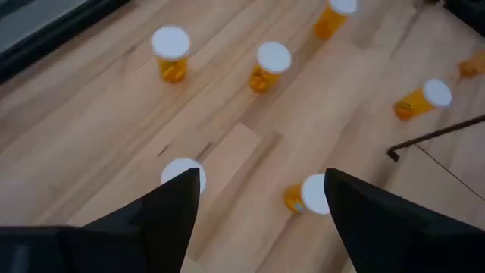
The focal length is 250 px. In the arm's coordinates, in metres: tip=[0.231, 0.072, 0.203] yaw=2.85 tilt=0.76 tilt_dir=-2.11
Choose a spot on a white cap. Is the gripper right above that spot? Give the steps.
White cap: pixel (273, 53)
Going straight down, the gripper lands at: (214, 217)
Gap right in the picture ≈ 0.061 m
Gap up in the picture ≈ 0.202 m
Picture right, in the arm's axes = (cos(yaw), sin(yaw)) = (cos(2.85), sin(2.85)) = (-0.958, 0.287)
Picture up, in the arm's axes = (-sin(yaw), cos(yaw)) = (-0.287, -0.958)
Move = gap right × picture right + gap up × picture up = 0.061 × (-0.958, 0.287) + 0.202 × (-0.287, -0.958) = (-0.116, -0.176) m
Goal = tip + move = (0.231, 0.072) + (-0.116, -0.176) = (0.115, -0.104) m
Distance to move = √((-0.116)² + (-0.176)²) = 0.211 m
Lined up (within 0.02 m)? 0.211 ≥ 0.02, so no
